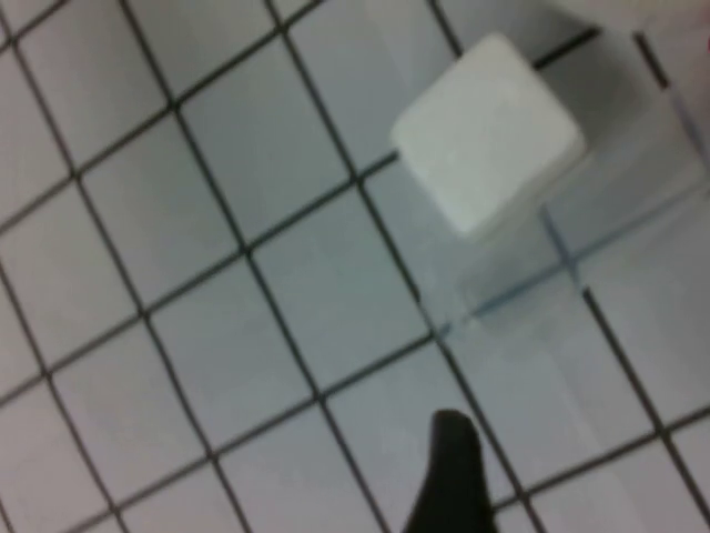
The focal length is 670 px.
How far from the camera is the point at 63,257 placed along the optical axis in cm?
24.5

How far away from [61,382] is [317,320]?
0.332 feet

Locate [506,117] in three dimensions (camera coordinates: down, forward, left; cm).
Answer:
(-4.1, 17.5, -4.2)

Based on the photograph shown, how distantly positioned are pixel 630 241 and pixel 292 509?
13.6 centimetres

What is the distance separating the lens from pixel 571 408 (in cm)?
19.9

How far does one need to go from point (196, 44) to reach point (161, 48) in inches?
0.53

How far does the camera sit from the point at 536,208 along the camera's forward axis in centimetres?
19.7

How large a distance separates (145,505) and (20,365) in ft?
0.232

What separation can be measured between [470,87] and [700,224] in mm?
76

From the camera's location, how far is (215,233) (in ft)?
0.751

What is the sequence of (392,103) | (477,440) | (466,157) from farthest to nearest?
(392,103), (466,157), (477,440)

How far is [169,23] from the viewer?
231 millimetres

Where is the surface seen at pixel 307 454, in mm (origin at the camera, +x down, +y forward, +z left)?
(60, 221, 13)

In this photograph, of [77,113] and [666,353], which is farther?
[77,113]

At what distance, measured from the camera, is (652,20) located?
19.2cm

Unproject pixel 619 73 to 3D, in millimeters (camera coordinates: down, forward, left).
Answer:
(-58, 195, -79)

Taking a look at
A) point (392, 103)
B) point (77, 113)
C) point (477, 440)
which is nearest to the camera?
point (477, 440)

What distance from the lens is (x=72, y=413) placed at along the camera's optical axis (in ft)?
0.806

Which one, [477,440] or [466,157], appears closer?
[477,440]

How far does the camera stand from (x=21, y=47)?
0.248 m

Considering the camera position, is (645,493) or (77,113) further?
(77,113)

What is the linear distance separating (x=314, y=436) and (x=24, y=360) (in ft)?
0.377

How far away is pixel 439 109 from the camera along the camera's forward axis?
0.181 metres
